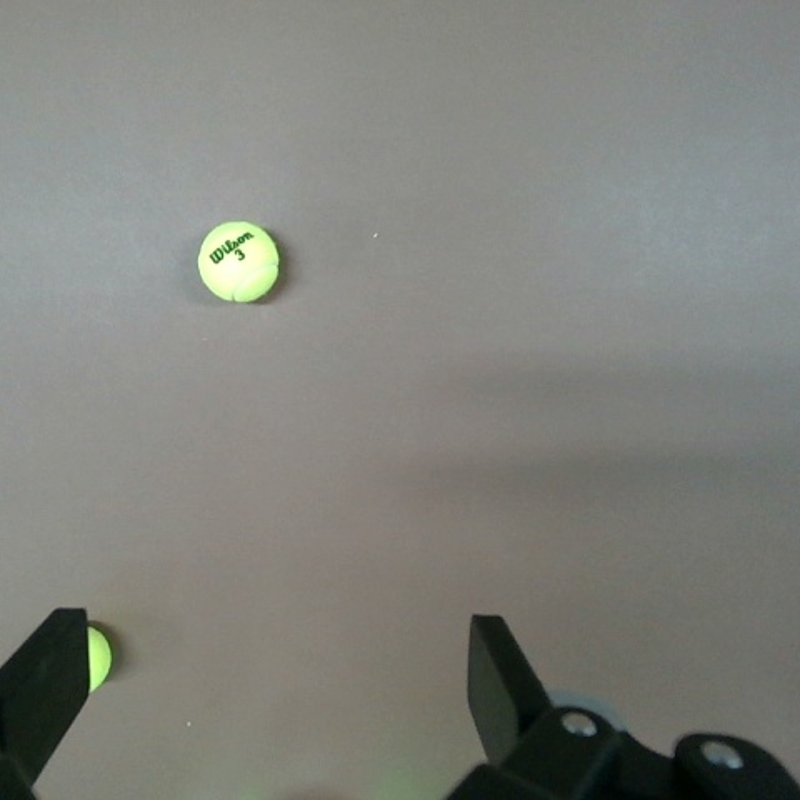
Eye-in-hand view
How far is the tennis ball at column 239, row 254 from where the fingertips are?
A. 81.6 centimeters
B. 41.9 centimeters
B
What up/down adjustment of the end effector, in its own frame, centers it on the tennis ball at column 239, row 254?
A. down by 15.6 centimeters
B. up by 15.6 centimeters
B
